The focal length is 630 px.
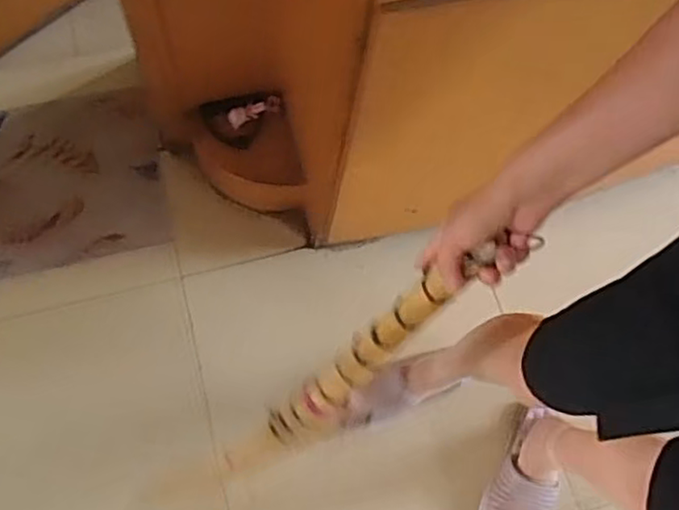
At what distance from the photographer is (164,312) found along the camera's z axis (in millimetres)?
1204

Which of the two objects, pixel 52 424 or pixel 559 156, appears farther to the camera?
pixel 52 424

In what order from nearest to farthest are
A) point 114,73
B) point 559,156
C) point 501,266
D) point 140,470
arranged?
1. point 559,156
2. point 501,266
3. point 140,470
4. point 114,73

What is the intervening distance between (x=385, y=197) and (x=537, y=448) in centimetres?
51.6

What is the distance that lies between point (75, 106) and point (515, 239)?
1.125 m

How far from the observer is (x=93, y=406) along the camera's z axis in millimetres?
1150

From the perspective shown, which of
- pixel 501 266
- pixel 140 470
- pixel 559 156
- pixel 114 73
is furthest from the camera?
pixel 114 73

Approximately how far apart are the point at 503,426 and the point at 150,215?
0.776 metres

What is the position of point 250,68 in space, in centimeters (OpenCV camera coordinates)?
(-16.2, -33.8, 112.4)

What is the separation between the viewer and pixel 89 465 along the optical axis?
3.672ft

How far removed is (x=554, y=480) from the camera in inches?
44.40

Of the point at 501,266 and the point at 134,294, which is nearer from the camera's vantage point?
the point at 501,266

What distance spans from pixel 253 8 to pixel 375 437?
77.3 cm

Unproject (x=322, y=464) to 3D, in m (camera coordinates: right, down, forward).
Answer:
(-0.033, 0.370, 1.152)

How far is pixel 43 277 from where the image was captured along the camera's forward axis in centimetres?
120.1

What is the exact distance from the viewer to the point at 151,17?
101.0 centimetres

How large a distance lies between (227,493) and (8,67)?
3.340ft

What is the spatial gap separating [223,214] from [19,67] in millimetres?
594

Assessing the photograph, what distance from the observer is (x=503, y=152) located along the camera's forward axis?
99.5cm

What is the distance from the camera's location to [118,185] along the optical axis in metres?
1.248

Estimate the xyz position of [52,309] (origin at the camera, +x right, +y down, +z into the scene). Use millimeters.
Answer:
(-552, 105, 1191)

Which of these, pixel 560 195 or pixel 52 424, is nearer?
pixel 560 195

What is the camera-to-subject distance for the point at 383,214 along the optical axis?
44.10 inches
